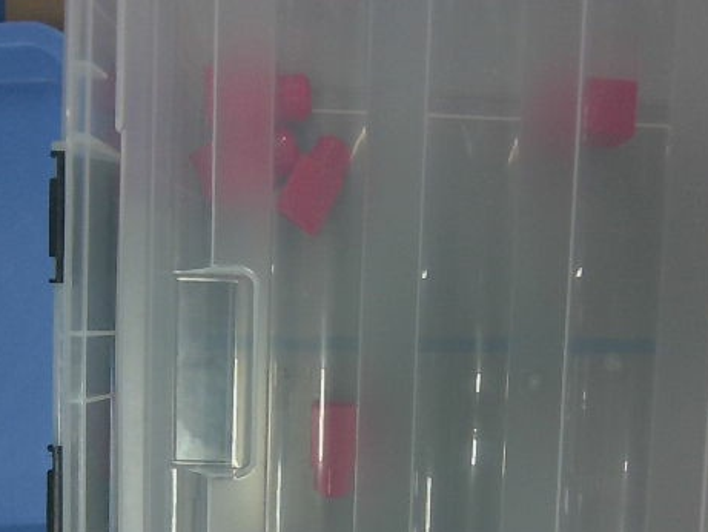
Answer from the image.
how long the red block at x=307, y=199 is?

Looks like 1.6 inches.

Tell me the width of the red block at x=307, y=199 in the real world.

My estimate is 0.8 inches.

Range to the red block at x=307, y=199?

11.8 inches, roughly.

